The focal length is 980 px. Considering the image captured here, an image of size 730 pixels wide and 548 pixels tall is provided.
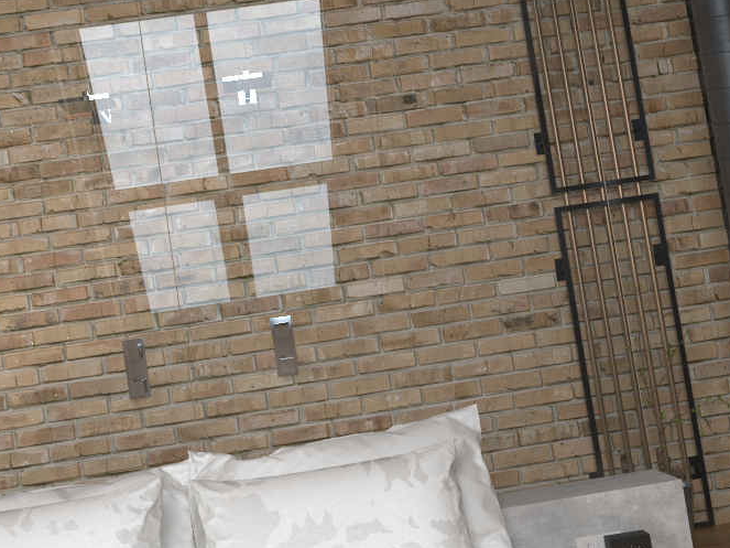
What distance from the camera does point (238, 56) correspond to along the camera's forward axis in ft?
10.2

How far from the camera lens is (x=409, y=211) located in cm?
313

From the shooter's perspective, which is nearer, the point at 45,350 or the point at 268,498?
the point at 268,498

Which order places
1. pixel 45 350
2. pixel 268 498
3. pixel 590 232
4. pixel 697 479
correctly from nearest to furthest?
pixel 268 498, pixel 45 350, pixel 590 232, pixel 697 479

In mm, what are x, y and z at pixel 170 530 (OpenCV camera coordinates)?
(-539, 710, 2684)

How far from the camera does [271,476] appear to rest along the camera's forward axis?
102 inches

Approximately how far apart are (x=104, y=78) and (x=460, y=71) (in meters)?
1.14

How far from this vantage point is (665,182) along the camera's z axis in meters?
4.34

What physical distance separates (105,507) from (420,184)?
139cm

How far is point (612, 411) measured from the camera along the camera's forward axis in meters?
3.17

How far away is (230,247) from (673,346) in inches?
82.8

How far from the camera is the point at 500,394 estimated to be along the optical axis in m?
3.13

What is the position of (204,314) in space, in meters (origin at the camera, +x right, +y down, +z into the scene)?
(-0.50, 0.13, 3.04)

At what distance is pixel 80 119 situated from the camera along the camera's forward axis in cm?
303

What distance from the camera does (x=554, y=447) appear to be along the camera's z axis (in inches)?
124

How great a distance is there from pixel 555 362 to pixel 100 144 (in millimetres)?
1599

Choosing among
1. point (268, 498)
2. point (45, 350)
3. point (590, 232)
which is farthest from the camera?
point (590, 232)

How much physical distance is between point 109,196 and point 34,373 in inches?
23.4

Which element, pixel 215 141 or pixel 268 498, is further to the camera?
pixel 215 141

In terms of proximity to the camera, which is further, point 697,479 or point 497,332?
point 697,479

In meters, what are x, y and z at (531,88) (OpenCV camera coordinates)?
(0.54, -0.60, 3.19)

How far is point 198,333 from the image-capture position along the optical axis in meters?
3.04

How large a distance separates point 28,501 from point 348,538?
0.92 meters
